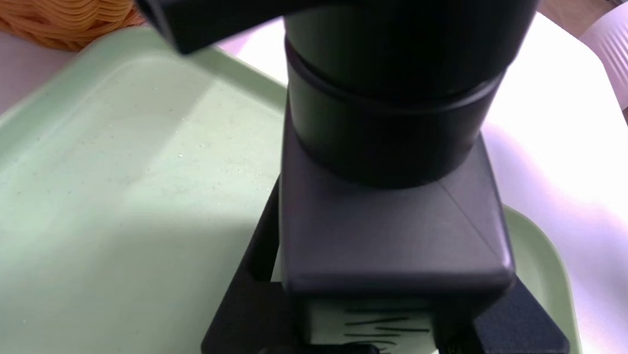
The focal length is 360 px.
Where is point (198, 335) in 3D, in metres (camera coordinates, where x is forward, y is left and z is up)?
(0.124, 0.040, -0.054)

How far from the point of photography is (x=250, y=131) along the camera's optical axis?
178mm

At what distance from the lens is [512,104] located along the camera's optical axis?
0.308 meters

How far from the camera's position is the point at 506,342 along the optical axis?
0.069 meters

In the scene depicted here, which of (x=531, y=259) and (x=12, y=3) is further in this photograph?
(x=531, y=259)

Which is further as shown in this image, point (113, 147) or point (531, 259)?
point (531, 259)

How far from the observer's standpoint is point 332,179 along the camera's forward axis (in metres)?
0.064

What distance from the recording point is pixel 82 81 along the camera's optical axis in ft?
0.497

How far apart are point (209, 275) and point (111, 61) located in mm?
104

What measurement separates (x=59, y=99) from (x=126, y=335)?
0.094 m

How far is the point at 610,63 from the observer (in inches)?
47.11

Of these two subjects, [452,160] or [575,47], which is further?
[575,47]

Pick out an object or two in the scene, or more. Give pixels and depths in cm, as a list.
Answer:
- tray (83, 203): 13.1 cm
- bottle (390, 220): 6.0 cm
- orange basket (55, 12): 13.6 cm

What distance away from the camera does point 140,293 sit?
123mm

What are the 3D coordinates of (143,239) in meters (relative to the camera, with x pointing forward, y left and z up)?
(0.133, 0.062, -0.023)

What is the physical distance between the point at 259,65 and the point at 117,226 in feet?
0.386

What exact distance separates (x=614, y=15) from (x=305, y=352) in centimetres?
166.9

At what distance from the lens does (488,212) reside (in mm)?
61
